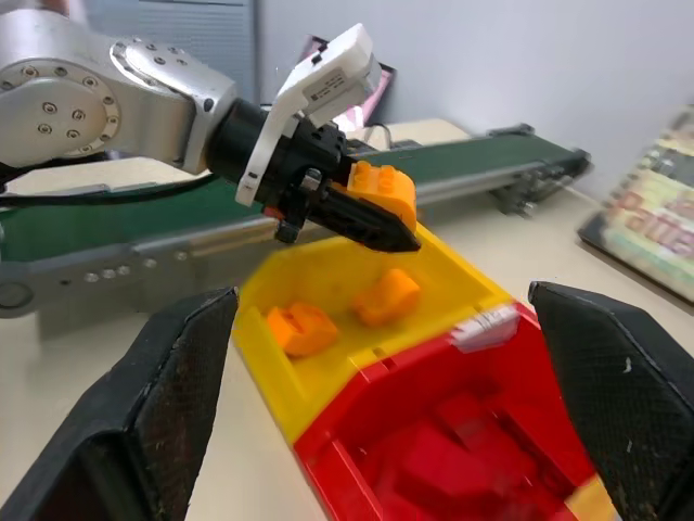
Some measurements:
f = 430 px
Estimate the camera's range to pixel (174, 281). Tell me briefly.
0.34m from the camera.
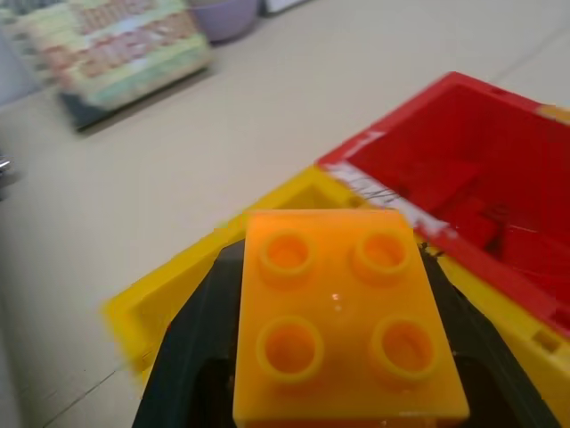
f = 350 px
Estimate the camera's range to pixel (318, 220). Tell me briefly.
0.07m from the camera.
